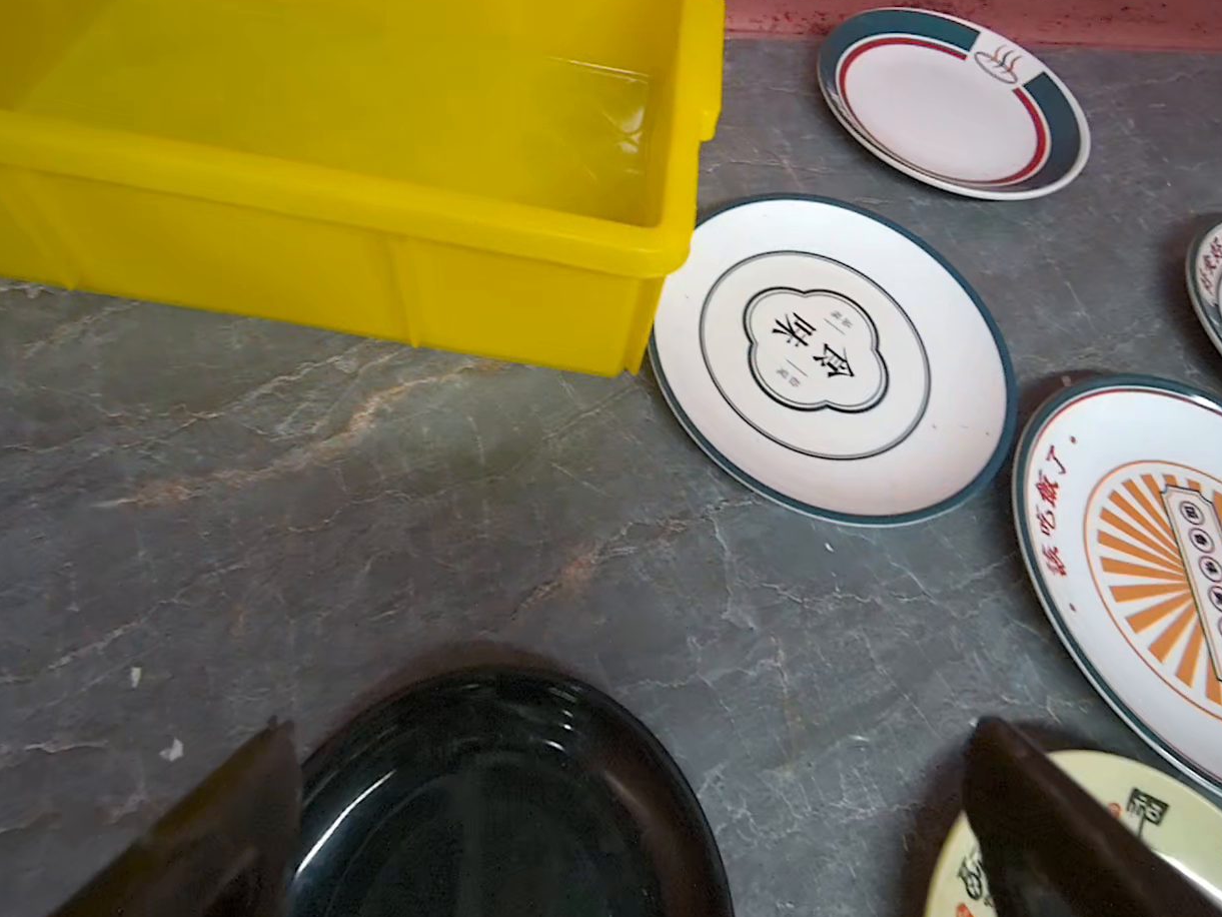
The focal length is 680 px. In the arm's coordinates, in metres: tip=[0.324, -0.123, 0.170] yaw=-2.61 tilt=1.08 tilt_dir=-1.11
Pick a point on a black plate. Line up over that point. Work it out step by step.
Black plate: at (508, 847)
Spot straight below the gripper: (565, 832)
Offset right in the image ≈ -0.017 m
Offset up in the image ≈ -0.004 m
Image right, in the arm's axes = (cos(yaw), sin(yaw)) = (cos(-2.61), sin(-2.61)) = (-0.862, -0.507)
Image up, in the arm's axes = (-sin(yaw), cos(yaw)) = (0.507, -0.862)
Move = offset right × image right + offset up × image up = -0.017 × (-0.862, -0.507) + (-0.004) × (0.507, -0.862) = (0.013, 0.012) m
New position = tip + move = (0.324, -0.123) + (0.013, 0.012) = (0.337, -0.111) m
Distance to move = √(0.013² + 0.012²) = 0.018 m
Lined up before the move (within 0.02 m)? 0.018 < 0.02, so yes
